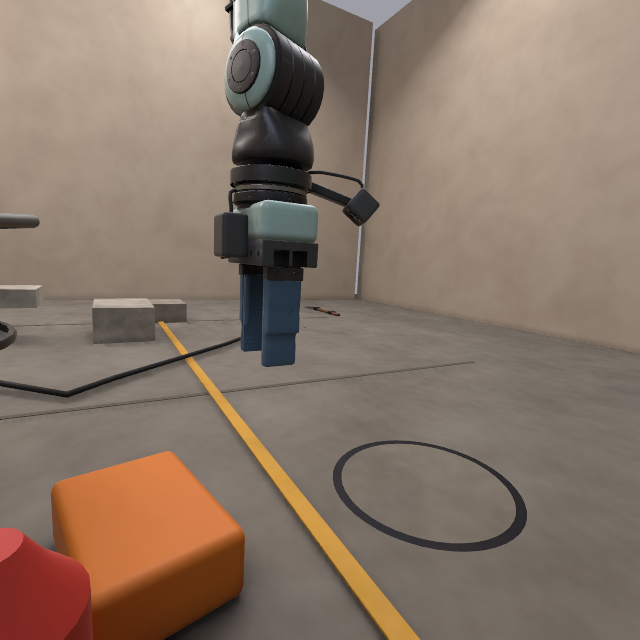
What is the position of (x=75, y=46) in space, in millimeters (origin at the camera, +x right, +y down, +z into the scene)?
(-1568, -1754, 2452)

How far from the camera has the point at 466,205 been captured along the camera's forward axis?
2.703m

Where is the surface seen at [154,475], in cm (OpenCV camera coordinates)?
(-21.1, 19.9, 48.9)

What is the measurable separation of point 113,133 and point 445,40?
248.1 centimetres

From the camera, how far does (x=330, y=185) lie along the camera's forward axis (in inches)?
137.27

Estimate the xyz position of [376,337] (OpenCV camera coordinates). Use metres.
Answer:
(0.282, 0.087, 1.909)

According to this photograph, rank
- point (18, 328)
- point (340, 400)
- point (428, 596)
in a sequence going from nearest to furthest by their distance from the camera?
1. point (428, 596)
2. point (340, 400)
3. point (18, 328)

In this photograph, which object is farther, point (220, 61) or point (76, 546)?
point (220, 61)

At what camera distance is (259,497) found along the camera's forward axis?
585 millimetres

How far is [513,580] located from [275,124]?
0.554 meters

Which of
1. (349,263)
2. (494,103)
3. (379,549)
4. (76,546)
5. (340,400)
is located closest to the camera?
(76,546)

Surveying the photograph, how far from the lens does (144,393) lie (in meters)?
0.987

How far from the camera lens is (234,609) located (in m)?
0.397

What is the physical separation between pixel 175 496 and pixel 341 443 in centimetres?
39.1

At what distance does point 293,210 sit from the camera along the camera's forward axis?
29.6 centimetres

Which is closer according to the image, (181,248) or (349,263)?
(181,248)

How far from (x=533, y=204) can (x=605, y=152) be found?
0.413 meters

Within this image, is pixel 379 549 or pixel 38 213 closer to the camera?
pixel 379 549

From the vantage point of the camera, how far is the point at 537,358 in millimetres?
1637

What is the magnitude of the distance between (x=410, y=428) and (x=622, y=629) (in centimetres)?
48.3

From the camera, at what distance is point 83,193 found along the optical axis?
259.7cm

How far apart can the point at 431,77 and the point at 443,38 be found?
0.827 ft

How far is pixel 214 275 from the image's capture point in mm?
3110
